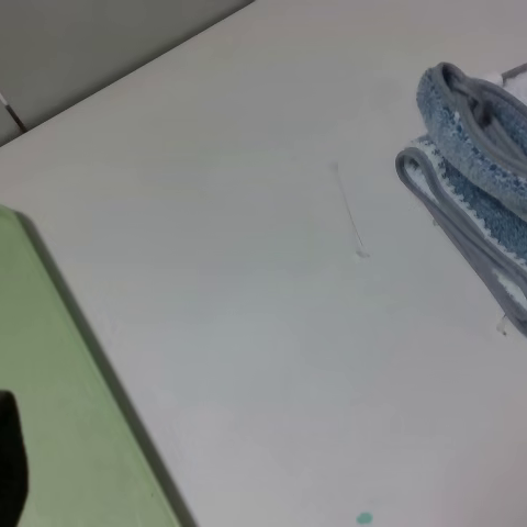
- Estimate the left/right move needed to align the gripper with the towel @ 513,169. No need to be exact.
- Best guess: 14 centimetres to the right.
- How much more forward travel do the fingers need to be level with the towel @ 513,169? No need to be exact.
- That'd be 29 centimetres.
